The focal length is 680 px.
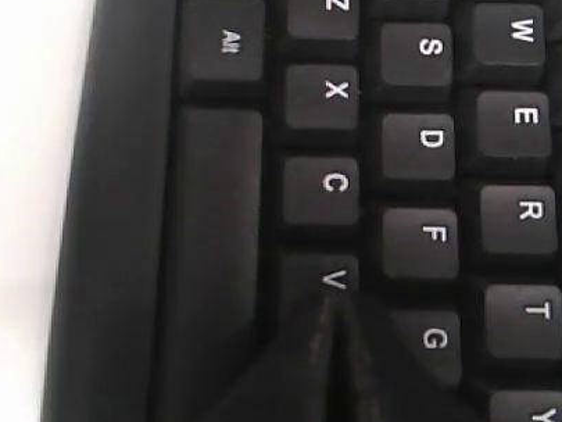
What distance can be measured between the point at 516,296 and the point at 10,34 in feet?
0.39

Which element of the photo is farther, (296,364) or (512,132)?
(512,132)

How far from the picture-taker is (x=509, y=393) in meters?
0.12

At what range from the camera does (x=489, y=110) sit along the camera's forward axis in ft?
0.43

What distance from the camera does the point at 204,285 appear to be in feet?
0.42

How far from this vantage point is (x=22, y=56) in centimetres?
15.0

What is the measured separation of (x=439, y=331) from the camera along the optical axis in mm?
125

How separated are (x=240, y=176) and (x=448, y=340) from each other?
0.05 meters

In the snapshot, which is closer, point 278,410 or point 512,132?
point 278,410

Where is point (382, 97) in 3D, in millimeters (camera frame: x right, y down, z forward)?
(20, -23, 135)

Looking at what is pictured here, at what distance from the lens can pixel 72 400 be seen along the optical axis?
12.7 centimetres

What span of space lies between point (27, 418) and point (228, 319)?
0.145 ft

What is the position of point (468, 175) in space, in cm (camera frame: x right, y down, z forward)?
(3.7, -0.7, 13.3)

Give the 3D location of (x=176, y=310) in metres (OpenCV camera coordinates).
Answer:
(-0.019, 0.018, 0.128)

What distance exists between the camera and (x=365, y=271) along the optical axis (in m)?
0.13

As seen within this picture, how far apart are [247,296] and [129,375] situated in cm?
2.5

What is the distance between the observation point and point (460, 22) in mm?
137

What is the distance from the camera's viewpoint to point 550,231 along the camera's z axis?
128 millimetres

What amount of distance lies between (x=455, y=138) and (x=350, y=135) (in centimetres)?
2.1

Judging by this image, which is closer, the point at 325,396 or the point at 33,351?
the point at 325,396

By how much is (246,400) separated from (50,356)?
65 millimetres
